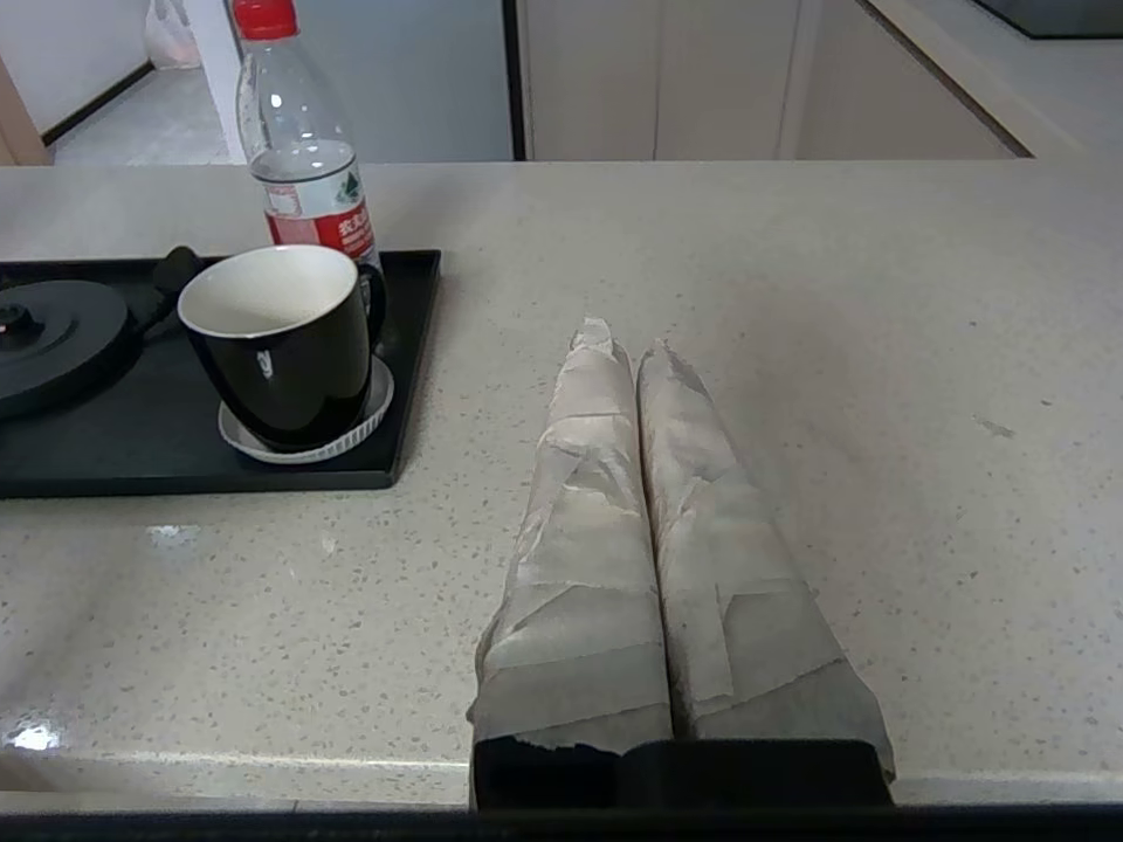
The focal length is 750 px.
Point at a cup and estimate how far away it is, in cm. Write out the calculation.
Pixel: (291, 364)
Opposite edges: (259, 250), (341, 433)
Size in the image = √((341 - 259)² + (433 - 250)²) = 201 px
Actual size ≈ 11.2 cm
Distance = focal length × actual size / size in the image = 750 × 11.2 / 201 = 41.8 cm
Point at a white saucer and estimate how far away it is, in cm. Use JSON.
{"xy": [380, 390], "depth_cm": 45.6}
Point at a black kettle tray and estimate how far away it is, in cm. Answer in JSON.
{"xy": [125, 442], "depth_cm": 43.7}
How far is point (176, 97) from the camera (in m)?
3.53
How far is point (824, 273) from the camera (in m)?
0.56
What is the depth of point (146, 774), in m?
0.31
